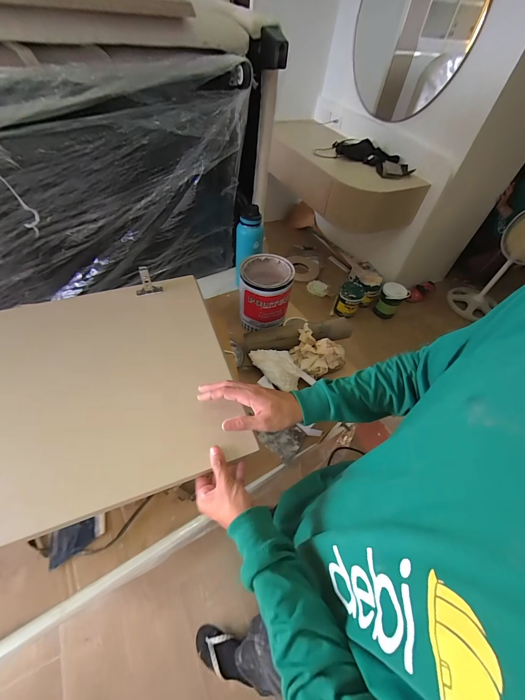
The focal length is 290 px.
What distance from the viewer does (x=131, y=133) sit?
2.149 feet

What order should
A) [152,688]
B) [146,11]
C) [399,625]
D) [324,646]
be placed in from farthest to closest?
[152,688], [146,11], [324,646], [399,625]

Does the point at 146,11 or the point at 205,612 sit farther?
the point at 205,612

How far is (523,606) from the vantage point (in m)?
0.15

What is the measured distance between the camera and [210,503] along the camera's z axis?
16.75 inches

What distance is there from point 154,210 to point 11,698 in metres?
1.72

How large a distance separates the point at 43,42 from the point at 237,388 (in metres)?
0.73

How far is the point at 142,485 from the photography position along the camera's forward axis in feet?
1.49

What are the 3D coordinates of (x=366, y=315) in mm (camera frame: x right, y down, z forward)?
(835, -274, 2297)

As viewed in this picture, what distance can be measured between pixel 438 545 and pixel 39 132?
0.89 meters

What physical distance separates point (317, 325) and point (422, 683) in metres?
0.72

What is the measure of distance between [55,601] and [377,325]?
7.480 ft

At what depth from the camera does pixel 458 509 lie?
0.691 ft

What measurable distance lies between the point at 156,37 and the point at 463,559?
3.082 feet

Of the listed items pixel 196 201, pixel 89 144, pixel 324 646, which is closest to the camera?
pixel 324 646

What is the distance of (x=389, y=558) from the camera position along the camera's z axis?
24.7 cm

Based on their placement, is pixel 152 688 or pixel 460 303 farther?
pixel 460 303

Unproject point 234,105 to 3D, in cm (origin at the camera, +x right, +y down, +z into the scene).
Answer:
(-7.1, -61.2, 71.6)

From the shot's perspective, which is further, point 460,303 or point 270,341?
point 460,303

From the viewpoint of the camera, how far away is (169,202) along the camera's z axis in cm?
80.7

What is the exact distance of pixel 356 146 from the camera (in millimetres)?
2072

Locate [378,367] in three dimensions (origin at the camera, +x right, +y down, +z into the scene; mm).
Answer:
(200, 30, 496)

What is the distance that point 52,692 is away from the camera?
103.4 centimetres
